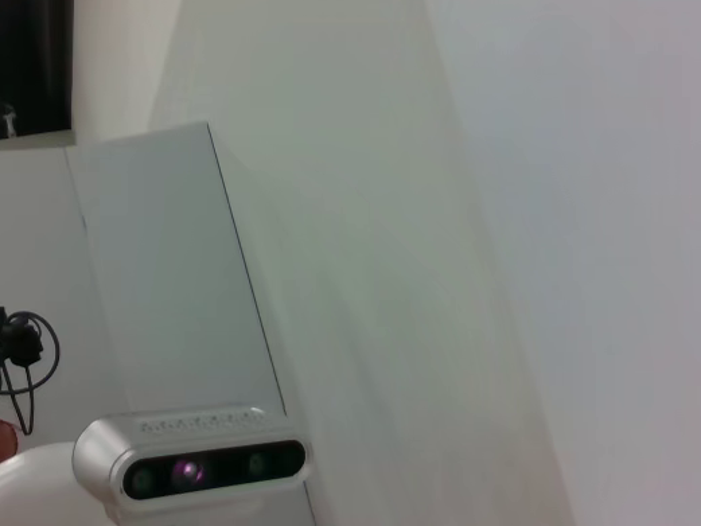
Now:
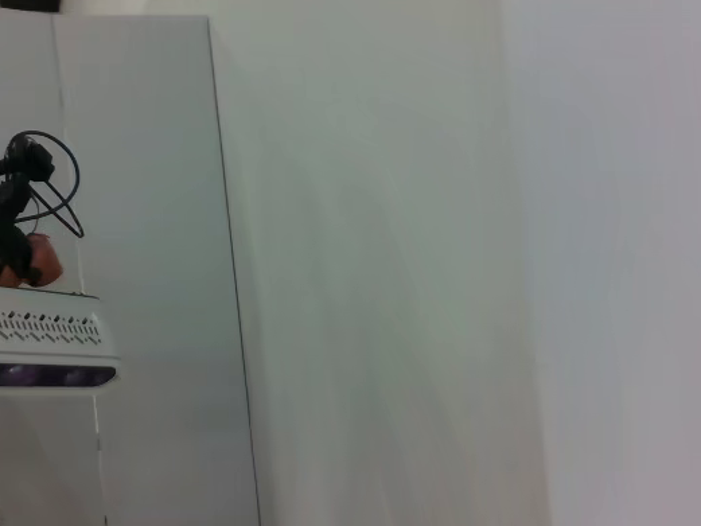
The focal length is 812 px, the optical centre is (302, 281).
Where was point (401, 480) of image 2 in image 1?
out of view
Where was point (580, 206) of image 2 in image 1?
[564, 269]
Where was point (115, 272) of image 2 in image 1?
[157, 375]
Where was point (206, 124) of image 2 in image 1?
[220, 222]
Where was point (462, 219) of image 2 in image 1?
[464, 289]
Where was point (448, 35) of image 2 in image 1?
[420, 126]
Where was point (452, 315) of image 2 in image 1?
[472, 378]
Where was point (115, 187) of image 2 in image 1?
[145, 296]
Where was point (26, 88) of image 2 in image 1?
[50, 220]
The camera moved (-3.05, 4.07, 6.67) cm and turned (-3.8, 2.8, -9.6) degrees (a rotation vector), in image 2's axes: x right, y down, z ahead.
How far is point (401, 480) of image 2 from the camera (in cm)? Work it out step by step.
Match in image 1: out of view, so can't triangulate
Depth ≈ 105.4 cm
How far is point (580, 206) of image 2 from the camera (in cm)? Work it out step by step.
Match in image 1: (564, 269)
Lens distortion: small
Without the rotation = (564, 269) rotated by (3.8, -2.8, 9.6) degrees = (524, 256)
Shift in x = 524 − 580 = -56 px
Pixels from centre = 524 − 302 = 222 px
Depth = (focal length × move right − pixels from centre × move ahead) ÷ shift = (812 × (-3.05) − 222 × 6.67) ÷ (-56) = (-2476.6 − 1480.74) ÷ (-56) = -3957.34 ÷ (-56) = 70.7 cm
